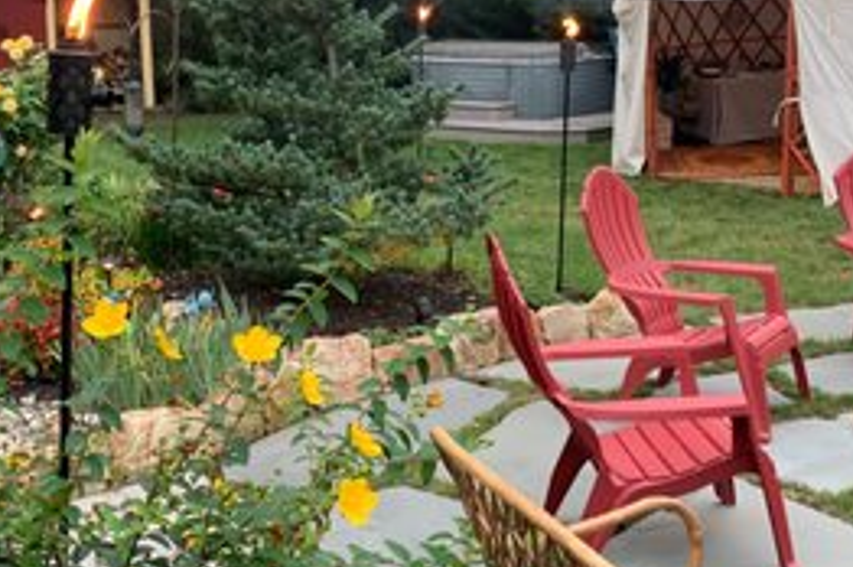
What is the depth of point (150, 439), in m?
3.505
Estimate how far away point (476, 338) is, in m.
4.883
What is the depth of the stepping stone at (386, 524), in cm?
338.4
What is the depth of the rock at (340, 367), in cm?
421.5
